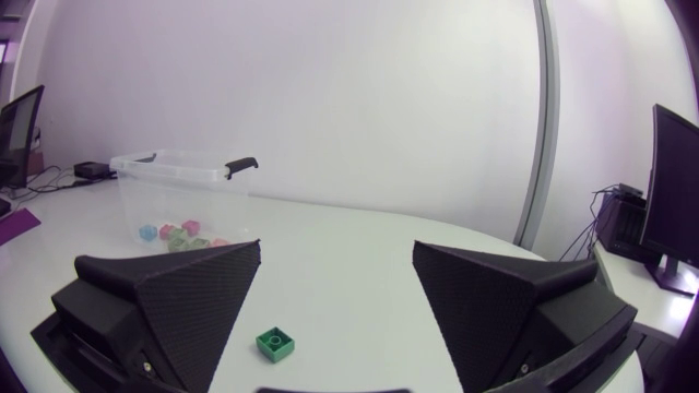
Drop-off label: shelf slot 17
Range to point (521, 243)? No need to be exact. Roughly 58 centimeters from the viewpoint.
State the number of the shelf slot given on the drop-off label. The shelf slot number is 17.
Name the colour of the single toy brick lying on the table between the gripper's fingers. The brick is green.
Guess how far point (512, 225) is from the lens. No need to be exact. It's 83 centimeters away.
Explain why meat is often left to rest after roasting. Resting lets the juices settle back through the meat, so less is lost when it is carved.
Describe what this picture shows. A gripper's two dark fingers reach over a white table with a toy brick between them, a clear plastic bin holding more bricks behind, and computer equipment at both sides.
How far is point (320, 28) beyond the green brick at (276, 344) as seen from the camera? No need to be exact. The gap is 46 centimeters.
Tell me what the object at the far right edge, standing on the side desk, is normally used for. It is a computer monitor, normally used for displaying images and text from a computer.
